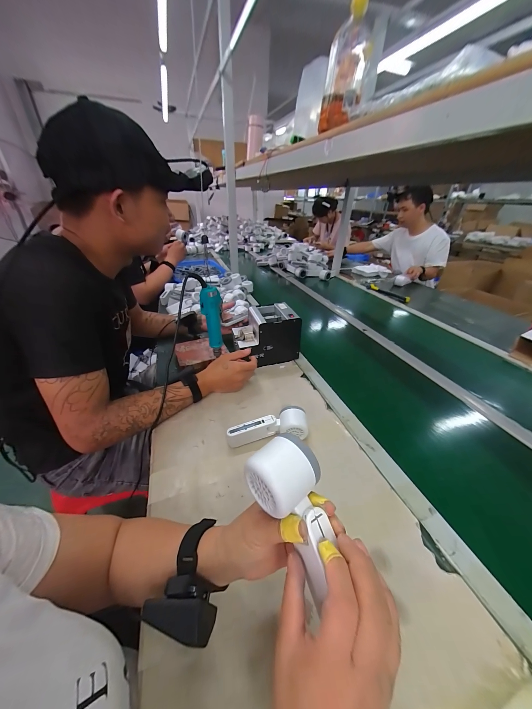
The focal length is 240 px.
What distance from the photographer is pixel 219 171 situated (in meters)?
1.28

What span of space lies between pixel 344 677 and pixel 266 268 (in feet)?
5.57

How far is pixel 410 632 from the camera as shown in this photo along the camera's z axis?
0.920 ft

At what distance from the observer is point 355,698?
0.14 meters

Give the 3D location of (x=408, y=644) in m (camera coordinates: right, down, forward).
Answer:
(0.163, 0.332, 0.272)

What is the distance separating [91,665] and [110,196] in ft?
1.88

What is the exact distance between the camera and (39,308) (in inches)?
16.24

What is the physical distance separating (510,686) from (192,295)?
1152mm

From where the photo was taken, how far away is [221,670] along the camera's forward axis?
258mm

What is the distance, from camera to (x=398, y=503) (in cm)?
39.8

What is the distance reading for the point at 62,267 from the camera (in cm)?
41.5

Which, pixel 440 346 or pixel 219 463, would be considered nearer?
pixel 219 463

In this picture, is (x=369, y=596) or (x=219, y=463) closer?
(x=369, y=596)

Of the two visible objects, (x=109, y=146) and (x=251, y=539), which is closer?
(x=251, y=539)

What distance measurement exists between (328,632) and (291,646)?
0.04 metres

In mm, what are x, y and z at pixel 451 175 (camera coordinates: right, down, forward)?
(614, -592, 790)

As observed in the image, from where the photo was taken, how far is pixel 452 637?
0.909 feet

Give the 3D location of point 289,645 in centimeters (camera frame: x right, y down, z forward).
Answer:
(1.7, 21.1, 17.3)

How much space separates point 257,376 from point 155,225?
0.42 meters

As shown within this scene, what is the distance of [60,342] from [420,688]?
26.93 inches

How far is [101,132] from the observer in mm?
372

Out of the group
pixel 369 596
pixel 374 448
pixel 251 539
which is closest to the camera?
pixel 369 596

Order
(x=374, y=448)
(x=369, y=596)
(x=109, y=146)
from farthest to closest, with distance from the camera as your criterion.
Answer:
(x=374, y=448)
(x=109, y=146)
(x=369, y=596)
